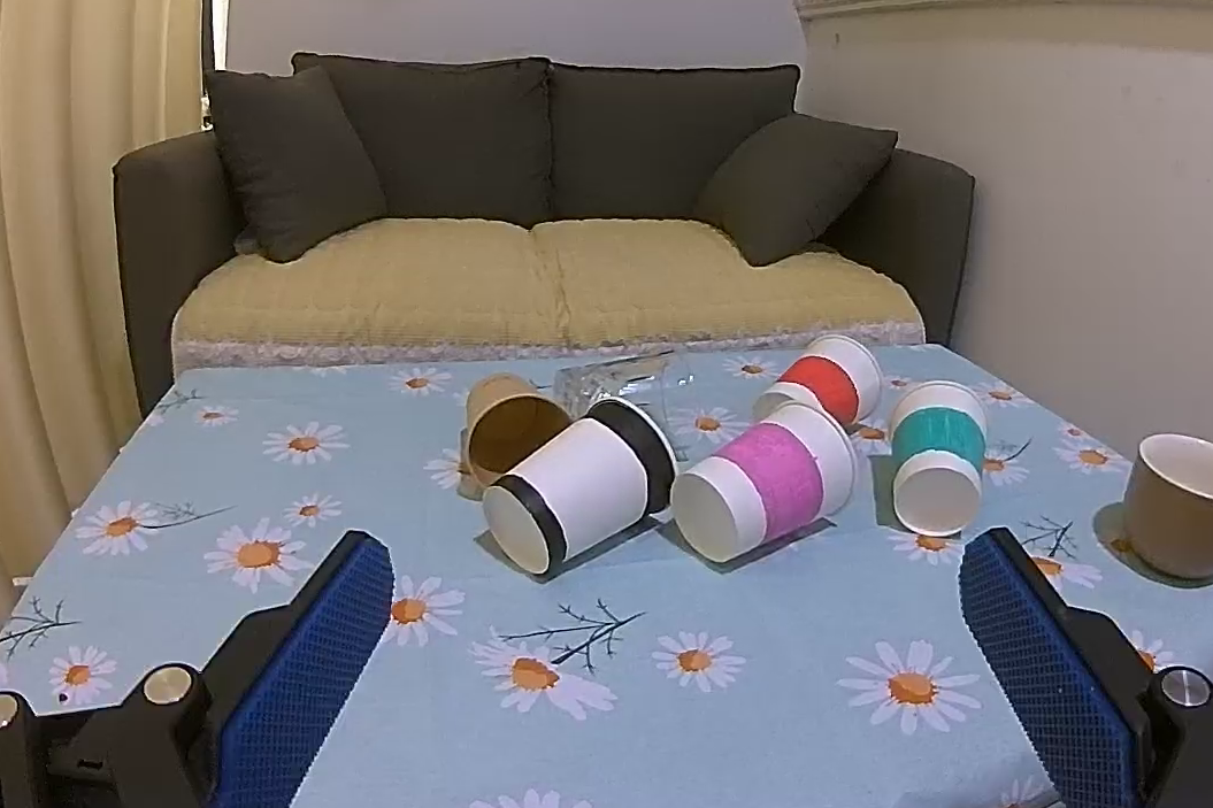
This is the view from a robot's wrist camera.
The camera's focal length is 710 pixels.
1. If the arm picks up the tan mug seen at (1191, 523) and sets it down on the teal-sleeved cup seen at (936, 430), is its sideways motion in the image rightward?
No
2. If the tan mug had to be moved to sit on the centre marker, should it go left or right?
Left
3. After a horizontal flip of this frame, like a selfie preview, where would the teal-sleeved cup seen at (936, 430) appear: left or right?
Left
